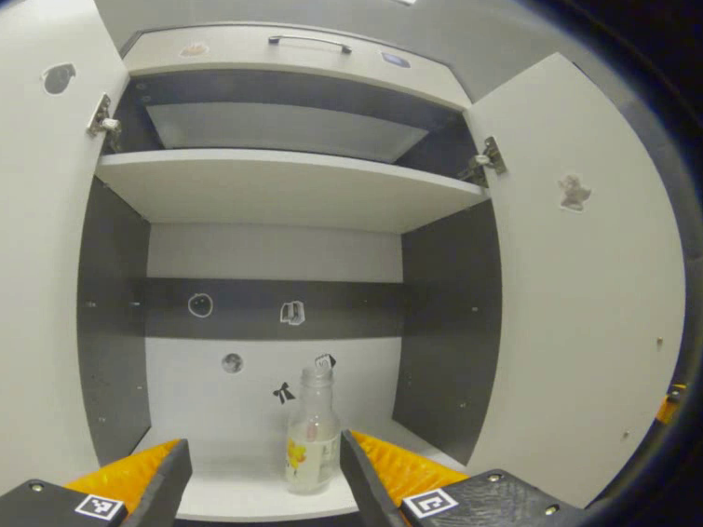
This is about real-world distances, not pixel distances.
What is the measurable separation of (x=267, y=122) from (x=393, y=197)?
0.793 feet

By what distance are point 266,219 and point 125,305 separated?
0.29m

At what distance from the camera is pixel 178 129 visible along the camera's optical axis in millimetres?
394

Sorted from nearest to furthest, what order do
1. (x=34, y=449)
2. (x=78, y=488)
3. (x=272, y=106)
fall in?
1. (x=78, y=488)
2. (x=34, y=449)
3. (x=272, y=106)

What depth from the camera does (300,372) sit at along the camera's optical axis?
0.52 m

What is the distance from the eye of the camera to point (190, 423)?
0.42 m

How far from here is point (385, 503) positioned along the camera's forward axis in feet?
0.27

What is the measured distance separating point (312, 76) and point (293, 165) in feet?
0.55

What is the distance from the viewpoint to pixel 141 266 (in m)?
0.40

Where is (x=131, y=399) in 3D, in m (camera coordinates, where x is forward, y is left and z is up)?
(0.314, 0.319, -0.237)

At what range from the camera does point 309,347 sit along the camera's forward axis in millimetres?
534

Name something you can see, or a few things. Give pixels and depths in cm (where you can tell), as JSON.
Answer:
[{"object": "open cabinet", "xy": [286, 187], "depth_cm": 36.6}, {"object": "clear bottle", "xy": [313, 434]}]

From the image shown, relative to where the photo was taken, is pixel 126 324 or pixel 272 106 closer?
pixel 126 324

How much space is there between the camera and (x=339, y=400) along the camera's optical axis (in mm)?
543

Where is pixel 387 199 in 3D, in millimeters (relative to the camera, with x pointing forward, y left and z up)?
(425, -57, 104)

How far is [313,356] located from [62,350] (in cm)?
43.5

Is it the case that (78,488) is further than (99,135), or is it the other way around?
(99,135)

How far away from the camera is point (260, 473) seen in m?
0.33
